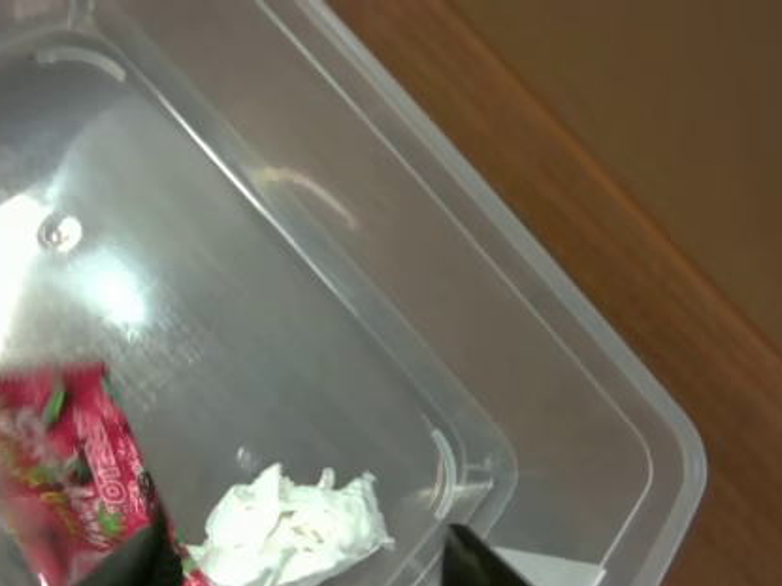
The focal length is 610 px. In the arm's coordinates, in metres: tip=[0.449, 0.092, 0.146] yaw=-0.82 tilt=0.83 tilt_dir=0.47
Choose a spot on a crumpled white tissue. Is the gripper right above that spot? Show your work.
Crumpled white tissue: at (291, 539)
Spot straight below the gripper: (201, 554)
Offset right in the image ≈ 0.030 m
Offset up in the image ≈ 0.005 m
Image right, in the arm's axes = (cos(yaw), sin(yaw)) = (cos(-0.82), sin(-0.82)) = (0.682, -0.731)
Image up, in the arm's axes = (-sin(yaw), cos(yaw)) = (0.731, 0.682)
Move = offset right * image right + offset up * image up = 0.030 * (0.682, -0.731) + 0.005 * (0.731, 0.682) = (0.024, -0.019) m
Goal = tip + move = (0.449, 0.092) + (0.024, -0.019) = (0.473, 0.073) m
Length of the move = sqrt(0.024^2 + (-0.019)^2) = 0.031 m
Lined up (within 0.02 m)? 0.031 >= 0.02, so no
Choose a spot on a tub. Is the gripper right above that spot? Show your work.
Tub: at (462, 319)
Spot straight below the gripper: (201, 554)
Offset right in the image ≈ 0.095 m
Offset up in the image ≈ 0.088 m
Image right, in the arm's axes = (cos(yaw), sin(yaw)) = (cos(-0.82), sin(-0.82)) = (0.682, -0.731)
Image up, in the arm's axes = (-sin(yaw), cos(yaw)) = (0.731, 0.682)
Move = offset right * image right + offset up * image up = 0.095 * (0.682, -0.731) + 0.088 * (0.731, 0.682) = (0.129, -0.009) m
Goal = tip + move = (0.449, 0.092) + (0.129, -0.009) = (0.578, 0.083) m
Length of the move = sqrt(0.129^2 + (-0.009)^2) = 0.129 m
Lined up (within 0.02 m)? 0.129 >= 0.02, so no
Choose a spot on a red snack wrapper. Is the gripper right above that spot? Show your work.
Red snack wrapper: at (65, 472)
Spot straight below the gripper: (201, 554)
Offset right in the image ≈ -0.045 m
Offset up in the image ≈ 0.025 m
Image right, in the arm's axes = (cos(yaw), sin(yaw)) = (cos(-0.82), sin(-0.82)) = (0.682, -0.731)
Image up, in the arm's axes = (-sin(yaw), cos(yaw)) = (0.731, 0.682)
Move = offset right * image right + offset up * image up = -0.045 * (0.682, -0.731) + 0.025 * (0.731, 0.682) = (-0.012, 0.050) m
Goal = tip + move = (0.449, 0.092) + (-0.012, 0.050) = (0.437, 0.142) m
Length of the move = sqrt((-0.012)^2 + 0.050^2) = 0.051 m
Lined up (within 0.02 m)? 0.051 >= 0.02, so no
